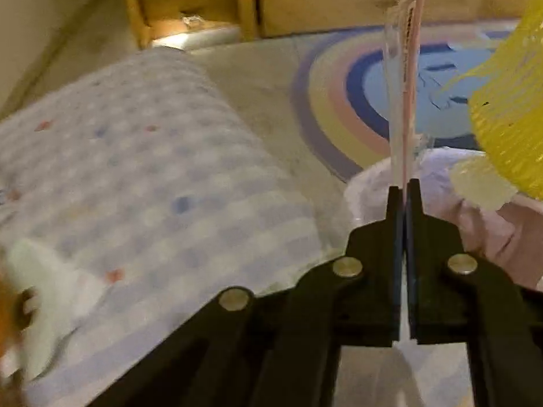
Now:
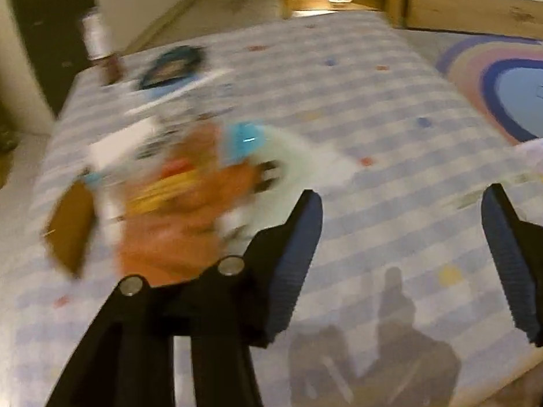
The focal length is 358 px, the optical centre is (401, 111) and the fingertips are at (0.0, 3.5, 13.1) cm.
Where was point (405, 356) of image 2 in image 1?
out of view
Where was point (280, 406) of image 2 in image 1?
out of view
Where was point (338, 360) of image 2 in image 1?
out of view
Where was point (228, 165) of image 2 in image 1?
out of view
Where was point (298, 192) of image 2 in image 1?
[51, 329]
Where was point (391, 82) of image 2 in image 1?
[158, 147]
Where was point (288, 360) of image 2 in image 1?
out of view
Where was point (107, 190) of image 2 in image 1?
out of view
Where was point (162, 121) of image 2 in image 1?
out of view
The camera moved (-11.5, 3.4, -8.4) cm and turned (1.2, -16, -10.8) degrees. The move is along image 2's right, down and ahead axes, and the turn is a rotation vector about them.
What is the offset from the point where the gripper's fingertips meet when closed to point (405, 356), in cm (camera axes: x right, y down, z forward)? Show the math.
Match in image 1: out of view, so can't triangulate
Depth by eye ≈ 15.9 cm
Right of the camera ≈ 0.2 cm
Down from the camera ≈ 13.2 cm
From the fingertips = (right, down, depth) − fingertips = (0.2, 13.2, 15.9) − (0.0, 3.5, 13.1) = (0.2, 9.7, 2.8) cm
If I closed now, would that point be between the fingertips? no
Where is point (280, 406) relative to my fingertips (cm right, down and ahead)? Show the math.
Match in image 1: out of view, so can't triangulate
Depth by eye ≈ 12.7 cm
Right of the camera ≈ -6.2 cm
Down from the camera ≈ 15.0 cm
From the fingertips = (right, down, depth) − fingertips = (-6.2, 15.0, 12.7) − (0.0, 3.5, 13.1) = (-6.2, 11.5, -0.4) cm
If I closed now, would that point be between the fingertips? no
